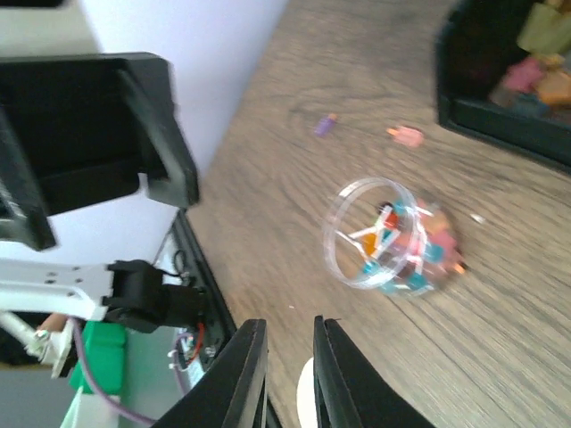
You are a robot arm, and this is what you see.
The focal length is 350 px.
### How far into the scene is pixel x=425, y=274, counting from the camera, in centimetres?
The depth is 25.5 cm.

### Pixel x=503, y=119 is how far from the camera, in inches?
That's 8.4 in.

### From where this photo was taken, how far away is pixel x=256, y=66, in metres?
That's 0.727 m.

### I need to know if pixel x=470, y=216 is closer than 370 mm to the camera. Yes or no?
Yes

